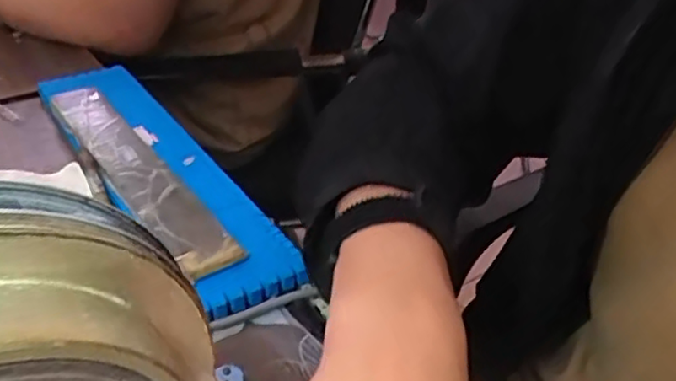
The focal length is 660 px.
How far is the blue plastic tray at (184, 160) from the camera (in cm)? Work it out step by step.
Endpoints: (83, 72), (265, 300)
Actual span ≈ 22.2 cm
Span in pixels = √((265 - 83)² + (300 - 72)²) = 292 px
Distance = focal length · actual span / span in pixels = 660 · 22.2 / 292 = 50.2 cm
